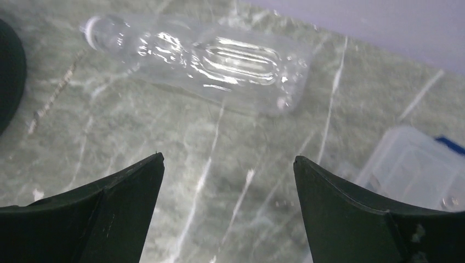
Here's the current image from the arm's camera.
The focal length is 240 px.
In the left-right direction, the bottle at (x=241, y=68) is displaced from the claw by 1 cm right.
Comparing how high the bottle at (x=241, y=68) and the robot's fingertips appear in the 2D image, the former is higher.
